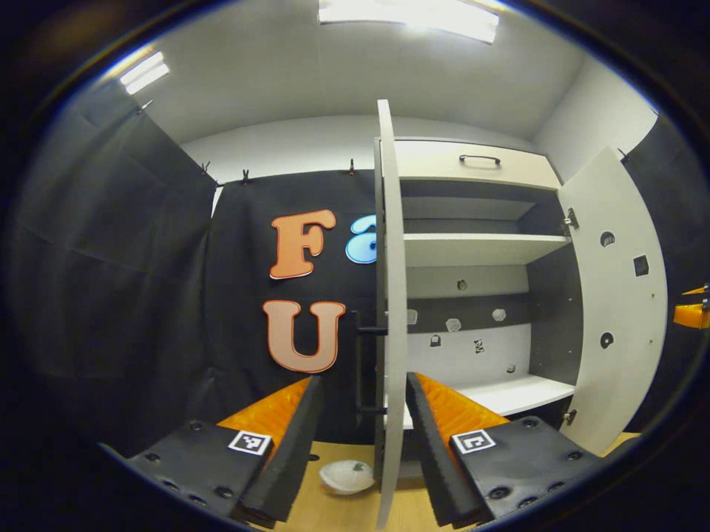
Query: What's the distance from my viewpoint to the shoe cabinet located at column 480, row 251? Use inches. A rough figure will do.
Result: It's 21 inches away.
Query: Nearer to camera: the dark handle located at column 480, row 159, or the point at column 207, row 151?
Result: the dark handle located at column 480, row 159
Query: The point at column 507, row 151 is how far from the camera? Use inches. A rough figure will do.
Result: 19 inches, roughly.
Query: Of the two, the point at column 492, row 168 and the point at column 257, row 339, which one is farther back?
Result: I'd go with the point at column 257, row 339.
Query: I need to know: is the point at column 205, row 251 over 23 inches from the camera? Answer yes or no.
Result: yes
